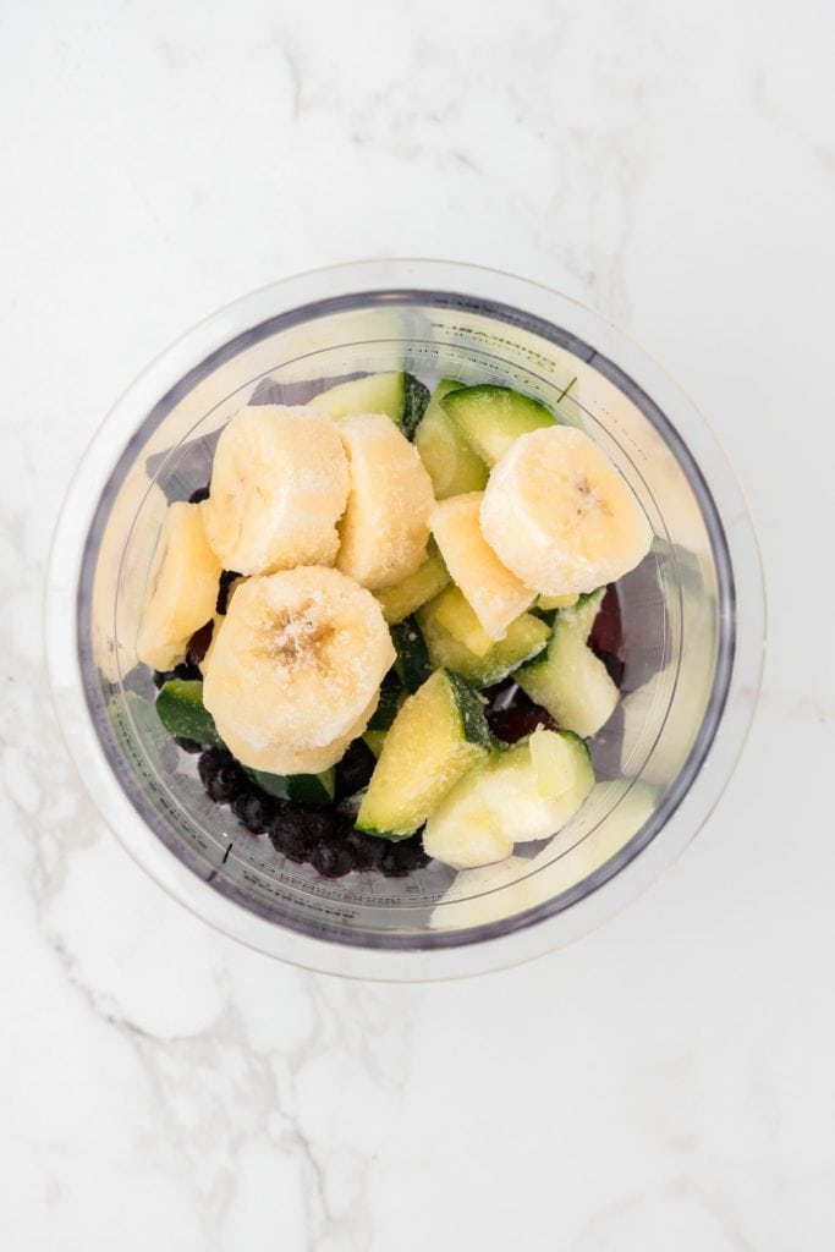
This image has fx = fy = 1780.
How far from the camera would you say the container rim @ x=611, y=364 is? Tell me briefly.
0.281 metres.
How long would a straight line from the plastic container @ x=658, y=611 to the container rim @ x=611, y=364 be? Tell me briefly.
Looks like 0.041 metres.
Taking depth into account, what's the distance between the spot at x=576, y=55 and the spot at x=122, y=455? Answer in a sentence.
I'd say 0.114 metres.
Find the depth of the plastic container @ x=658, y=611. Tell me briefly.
Depth: 0.291 metres.
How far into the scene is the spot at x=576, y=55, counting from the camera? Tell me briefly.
Roughly 0.320 metres from the viewpoint.
